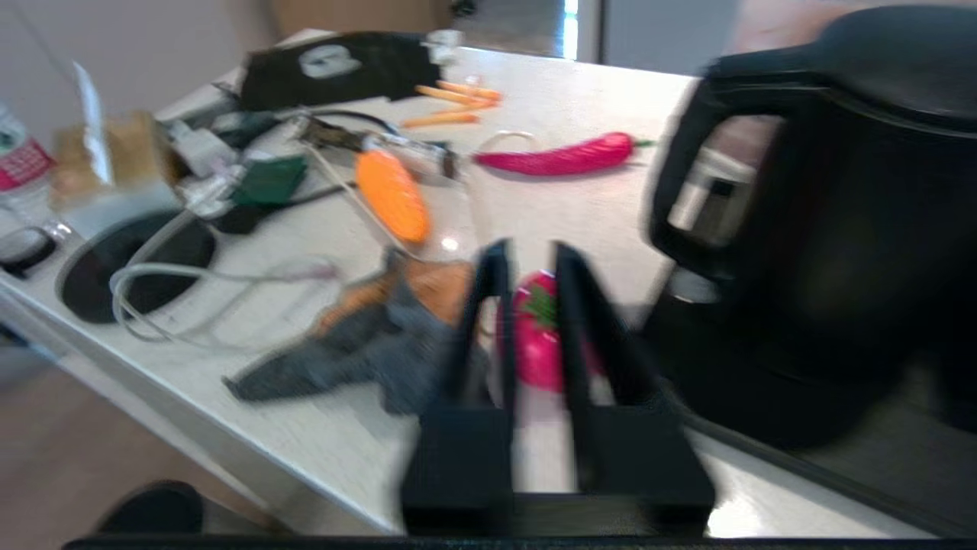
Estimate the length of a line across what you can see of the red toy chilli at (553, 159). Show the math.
Actual size ≈ 16.7 cm
Edge pixels: (496, 168), (652, 144)
Size in pixels = √((652 - 496)² + (168 - 144)²) = 158 px
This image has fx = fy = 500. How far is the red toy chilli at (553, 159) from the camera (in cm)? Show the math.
Depth = focal length · actual size / size in pixels = 500 · 16.7 / 158 = 52.8 cm
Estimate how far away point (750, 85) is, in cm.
25.0
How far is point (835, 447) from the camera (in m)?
0.302
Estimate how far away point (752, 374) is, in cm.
33.9
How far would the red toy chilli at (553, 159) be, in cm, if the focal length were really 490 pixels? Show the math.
Depth = focal length · actual size / size in pixels = 490 · 16.7 / 158 = 51.8 cm
